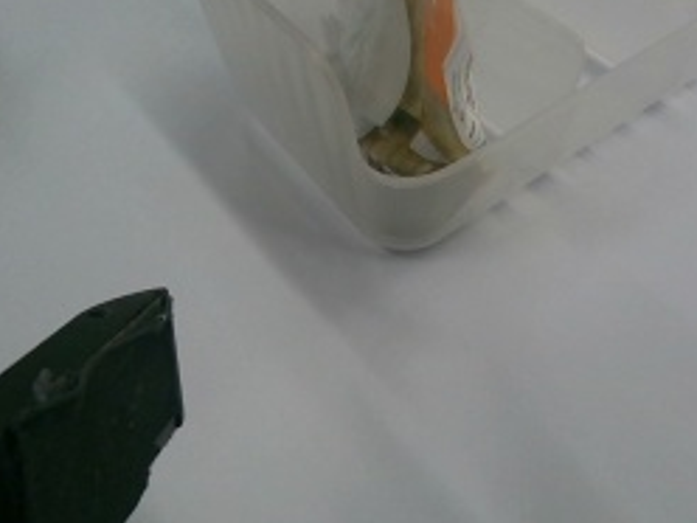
1. Does this frame include the container? Return JSON.
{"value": true}
2. Tell me if pixel (136, 147) is farther away than pixel (217, 350). Return JSON.
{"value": true}
